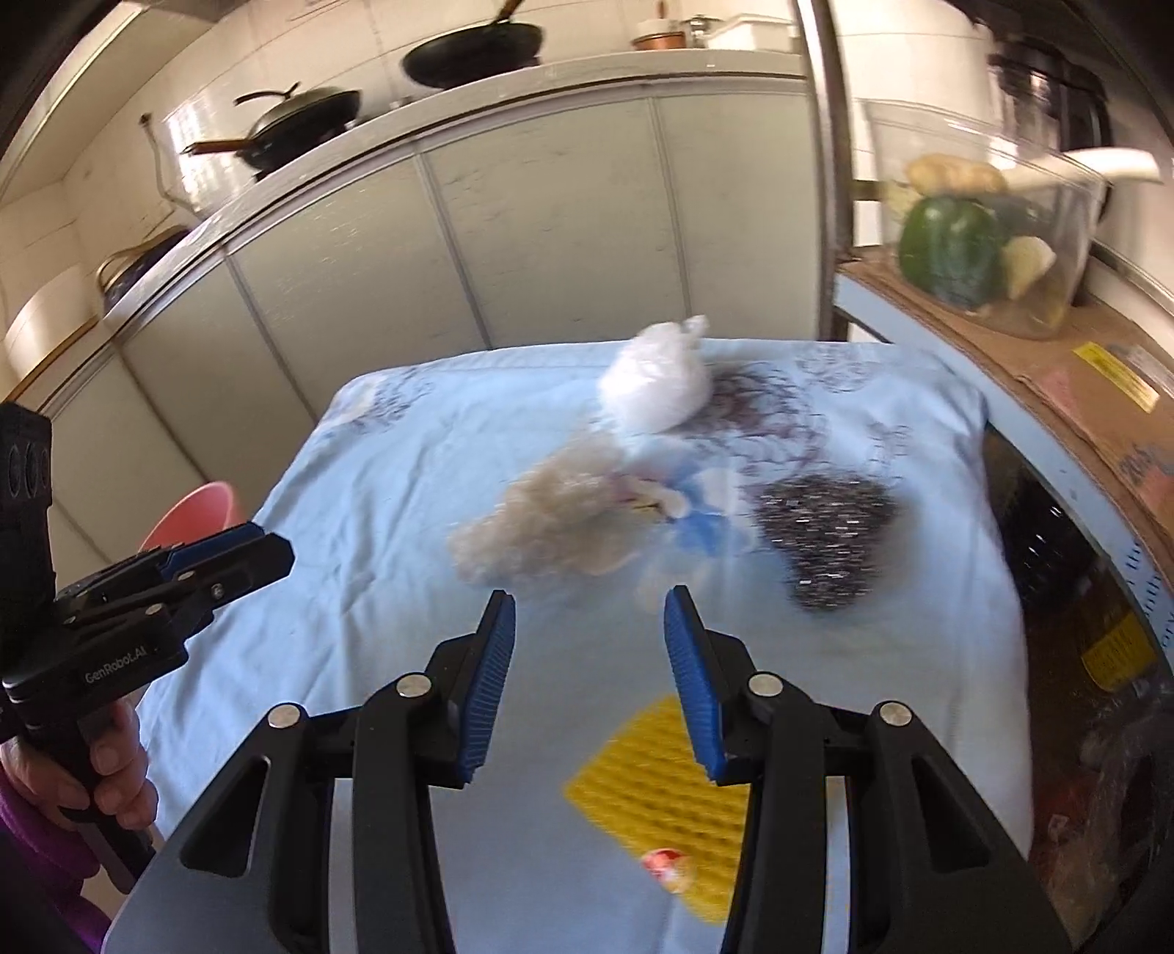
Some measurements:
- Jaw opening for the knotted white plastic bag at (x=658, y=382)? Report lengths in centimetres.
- Approximately 6.4 cm.
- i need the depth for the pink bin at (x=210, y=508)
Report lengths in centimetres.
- 37.2 cm, roughly.
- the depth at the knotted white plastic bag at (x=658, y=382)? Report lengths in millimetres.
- Depth: 236 mm.
